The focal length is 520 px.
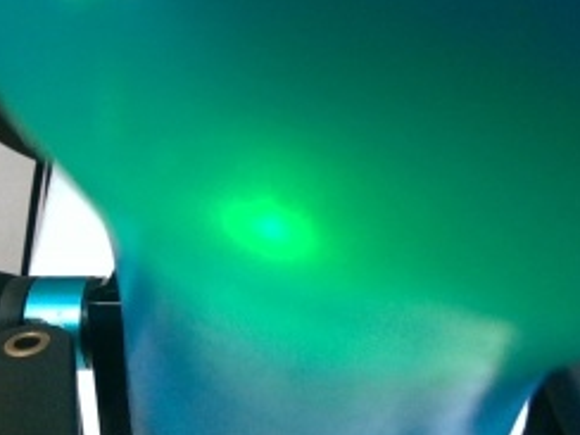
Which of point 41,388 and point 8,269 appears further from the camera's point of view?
point 8,269

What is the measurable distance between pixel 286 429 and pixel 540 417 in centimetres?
3.7

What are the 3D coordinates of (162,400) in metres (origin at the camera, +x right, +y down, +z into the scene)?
(-0.018, 0.026, 0.072)

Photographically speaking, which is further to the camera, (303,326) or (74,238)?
(74,238)

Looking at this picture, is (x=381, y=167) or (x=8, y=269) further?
(x=8, y=269)

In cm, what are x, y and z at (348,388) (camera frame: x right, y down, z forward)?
(0.7, 2.0, 6.2)

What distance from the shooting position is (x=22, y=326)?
0.239 feet

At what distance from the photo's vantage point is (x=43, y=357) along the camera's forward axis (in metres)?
0.066

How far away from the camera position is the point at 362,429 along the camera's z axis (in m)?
0.065

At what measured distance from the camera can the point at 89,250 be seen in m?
0.233

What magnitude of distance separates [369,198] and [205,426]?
0.131ft

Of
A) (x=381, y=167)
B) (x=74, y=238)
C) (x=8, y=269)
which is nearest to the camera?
(x=381, y=167)

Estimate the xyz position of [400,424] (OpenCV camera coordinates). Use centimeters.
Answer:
(1.3, 2.5, 6.5)

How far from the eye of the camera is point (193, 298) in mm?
60

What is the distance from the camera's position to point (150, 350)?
0.069 metres

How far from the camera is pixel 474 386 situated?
0.209 feet

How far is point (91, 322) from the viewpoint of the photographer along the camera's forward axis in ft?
0.273

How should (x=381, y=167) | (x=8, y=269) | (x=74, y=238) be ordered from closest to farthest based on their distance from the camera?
(x=381, y=167)
(x=74, y=238)
(x=8, y=269)

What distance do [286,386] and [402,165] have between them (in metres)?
0.030

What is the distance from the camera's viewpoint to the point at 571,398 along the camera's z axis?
0.071 m

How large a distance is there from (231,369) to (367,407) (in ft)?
0.055
